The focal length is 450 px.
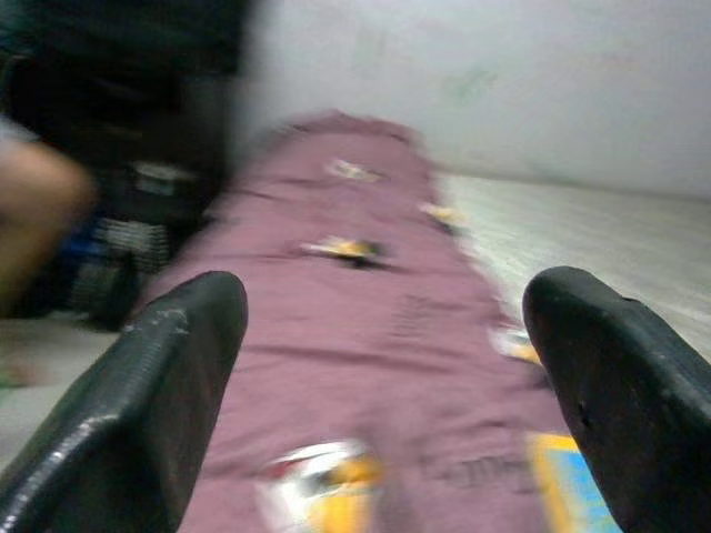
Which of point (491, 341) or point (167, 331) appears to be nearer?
point (167, 331)

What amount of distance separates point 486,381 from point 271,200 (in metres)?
0.605

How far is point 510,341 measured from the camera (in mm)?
569

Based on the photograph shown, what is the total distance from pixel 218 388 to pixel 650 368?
72 millimetres

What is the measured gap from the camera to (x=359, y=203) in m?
0.954

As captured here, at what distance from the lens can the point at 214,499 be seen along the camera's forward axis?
1.125ft

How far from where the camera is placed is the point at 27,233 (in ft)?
2.748

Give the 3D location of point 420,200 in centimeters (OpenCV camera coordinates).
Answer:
(13.7, -14.5, 99.9)

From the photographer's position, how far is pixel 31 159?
813 mm

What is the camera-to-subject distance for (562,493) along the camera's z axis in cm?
35.8

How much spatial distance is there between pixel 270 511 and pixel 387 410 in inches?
4.75

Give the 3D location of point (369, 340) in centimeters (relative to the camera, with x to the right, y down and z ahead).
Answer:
(1.3, 8.9, 54.3)

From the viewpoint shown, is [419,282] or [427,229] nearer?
[419,282]

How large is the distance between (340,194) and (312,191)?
62 millimetres

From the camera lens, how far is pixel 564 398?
86mm

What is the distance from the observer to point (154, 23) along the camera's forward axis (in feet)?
2.914

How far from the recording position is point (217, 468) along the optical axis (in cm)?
36.6

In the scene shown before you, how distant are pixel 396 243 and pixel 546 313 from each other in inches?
28.62

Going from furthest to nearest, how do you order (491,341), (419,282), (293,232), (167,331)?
1. (293,232)
2. (419,282)
3. (491,341)
4. (167,331)

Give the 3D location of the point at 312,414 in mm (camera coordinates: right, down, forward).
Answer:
(-43, 140, 427)

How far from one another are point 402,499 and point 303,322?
292mm

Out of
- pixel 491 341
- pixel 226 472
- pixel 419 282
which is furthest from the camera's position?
pixel 419 282

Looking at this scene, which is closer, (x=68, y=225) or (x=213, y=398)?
(x=213, y=398)
